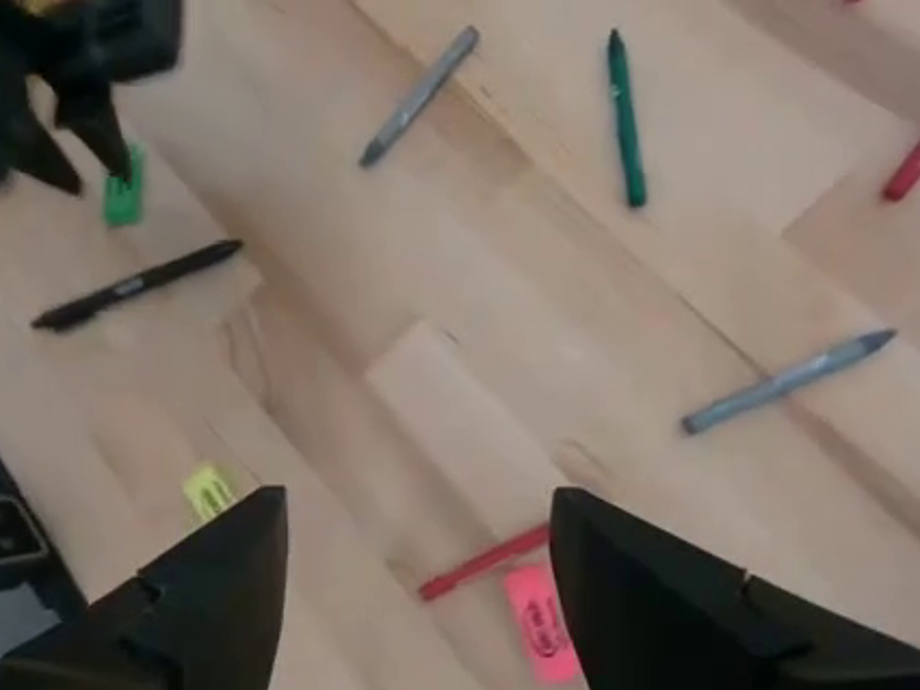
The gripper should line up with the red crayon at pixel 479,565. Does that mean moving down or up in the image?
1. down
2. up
1.
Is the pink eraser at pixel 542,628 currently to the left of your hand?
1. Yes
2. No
2.
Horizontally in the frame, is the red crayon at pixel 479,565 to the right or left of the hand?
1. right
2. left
1.
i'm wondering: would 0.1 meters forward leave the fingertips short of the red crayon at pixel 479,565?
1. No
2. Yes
2.
